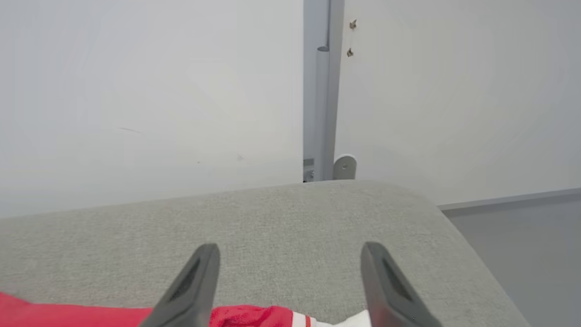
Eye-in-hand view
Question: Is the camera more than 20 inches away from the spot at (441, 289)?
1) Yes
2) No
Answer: 2) No

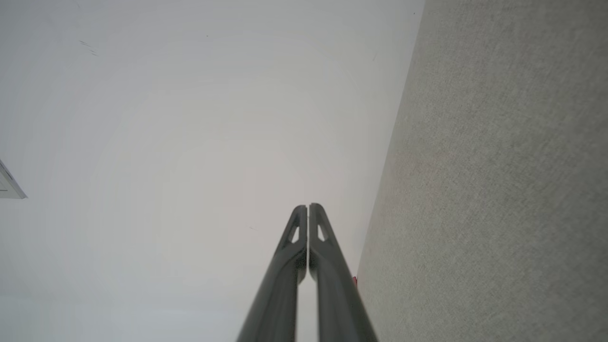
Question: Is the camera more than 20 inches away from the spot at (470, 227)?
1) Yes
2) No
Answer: 2) No

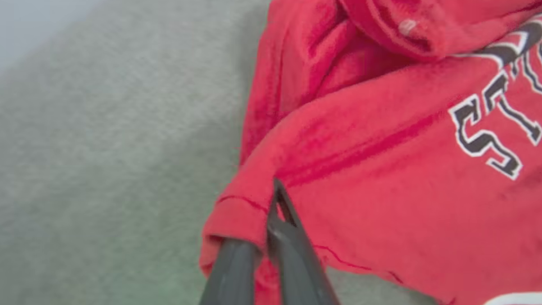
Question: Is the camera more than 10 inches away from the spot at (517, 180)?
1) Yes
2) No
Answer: 2) No

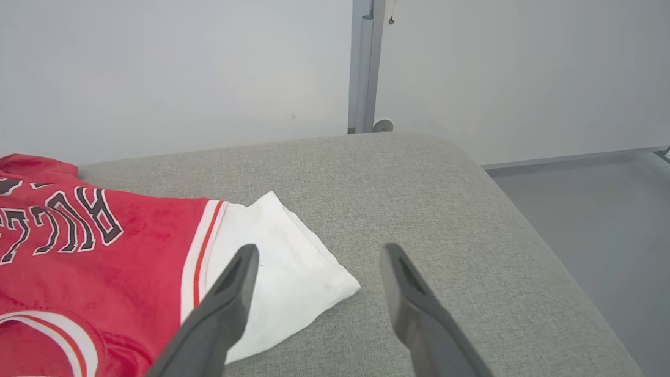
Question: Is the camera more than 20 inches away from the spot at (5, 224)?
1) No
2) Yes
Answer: 1) No

